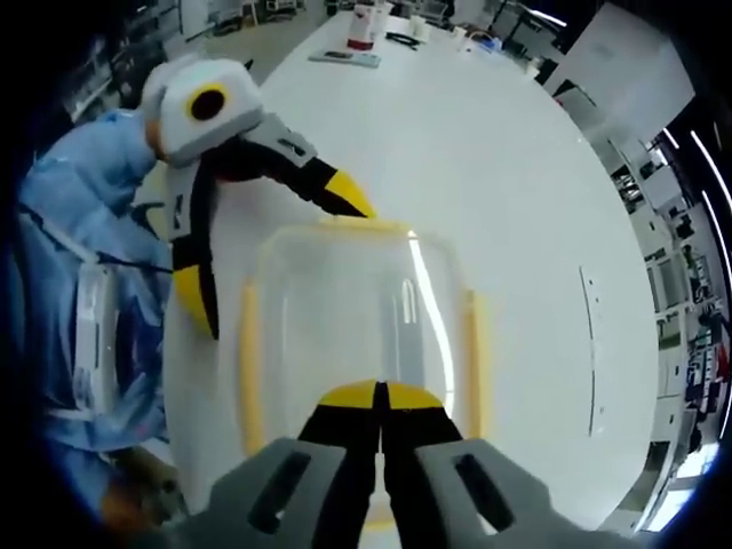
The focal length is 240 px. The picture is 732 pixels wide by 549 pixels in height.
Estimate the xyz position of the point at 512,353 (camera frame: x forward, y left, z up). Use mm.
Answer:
(230, -149, -85)

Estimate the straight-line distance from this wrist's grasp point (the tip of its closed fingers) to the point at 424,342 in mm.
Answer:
92

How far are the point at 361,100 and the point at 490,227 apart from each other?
291 millimetres

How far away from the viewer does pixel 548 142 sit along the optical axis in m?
0.450

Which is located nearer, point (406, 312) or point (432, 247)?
point (406, 312)

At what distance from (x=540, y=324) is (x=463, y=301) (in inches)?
4.77

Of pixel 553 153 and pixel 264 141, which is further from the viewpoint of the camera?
pixel 553 153

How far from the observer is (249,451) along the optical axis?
14.9cm

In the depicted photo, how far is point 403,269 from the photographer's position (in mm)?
234

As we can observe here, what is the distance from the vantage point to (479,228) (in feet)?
0.899

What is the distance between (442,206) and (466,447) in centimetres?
26.0

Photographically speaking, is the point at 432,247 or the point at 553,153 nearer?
the point at 432,247

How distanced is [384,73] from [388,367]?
0.548m

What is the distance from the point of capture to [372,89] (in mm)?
342

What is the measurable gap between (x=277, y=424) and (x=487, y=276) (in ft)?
0.855

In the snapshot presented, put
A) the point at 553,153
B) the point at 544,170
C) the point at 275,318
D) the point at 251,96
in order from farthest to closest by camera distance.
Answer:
the point at 553,153
the point at 544,170
the point at 275,318
the point at 251,96

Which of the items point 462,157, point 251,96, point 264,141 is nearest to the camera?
point 251,96

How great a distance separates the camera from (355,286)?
218mm

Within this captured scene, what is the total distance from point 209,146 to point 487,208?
0.314 meters

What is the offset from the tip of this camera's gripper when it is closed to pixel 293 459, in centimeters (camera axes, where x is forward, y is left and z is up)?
(-7.7, 3.5, 0.4)

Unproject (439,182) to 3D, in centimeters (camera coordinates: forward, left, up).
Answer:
(28.5, -7.7, 12.2)

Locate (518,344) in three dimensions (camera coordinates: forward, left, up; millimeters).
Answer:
(235, -159, -76)

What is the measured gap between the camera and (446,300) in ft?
0.764

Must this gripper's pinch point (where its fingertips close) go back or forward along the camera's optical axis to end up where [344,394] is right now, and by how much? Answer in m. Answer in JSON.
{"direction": "back", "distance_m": 0.038}

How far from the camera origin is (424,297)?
229 millimetres

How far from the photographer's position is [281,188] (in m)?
0.237

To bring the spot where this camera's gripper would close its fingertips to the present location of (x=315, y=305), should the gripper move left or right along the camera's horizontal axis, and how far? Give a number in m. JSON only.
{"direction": "left", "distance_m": 0.067}
